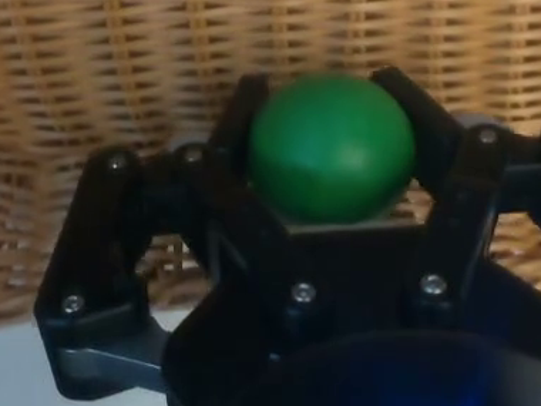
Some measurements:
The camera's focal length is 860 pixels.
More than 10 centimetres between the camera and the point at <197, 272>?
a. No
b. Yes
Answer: b.
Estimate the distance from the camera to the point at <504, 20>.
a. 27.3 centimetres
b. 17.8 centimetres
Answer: a.
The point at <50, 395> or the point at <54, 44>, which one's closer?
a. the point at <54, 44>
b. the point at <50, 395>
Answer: a.
